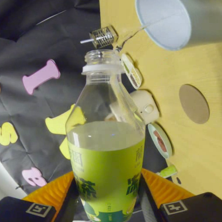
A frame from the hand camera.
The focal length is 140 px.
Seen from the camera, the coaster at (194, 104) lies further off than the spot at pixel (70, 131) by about 22.4 cm.
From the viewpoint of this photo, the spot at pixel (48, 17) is 71.1 cm away.
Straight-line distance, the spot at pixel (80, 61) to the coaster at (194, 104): 72.5 cm.
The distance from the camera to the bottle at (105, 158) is 8.4 cm.
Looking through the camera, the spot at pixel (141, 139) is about 9.3 cm away.
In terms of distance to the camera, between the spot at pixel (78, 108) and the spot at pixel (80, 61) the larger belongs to the spot at pixel (80, 61).
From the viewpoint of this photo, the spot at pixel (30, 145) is 91.0 cm away.
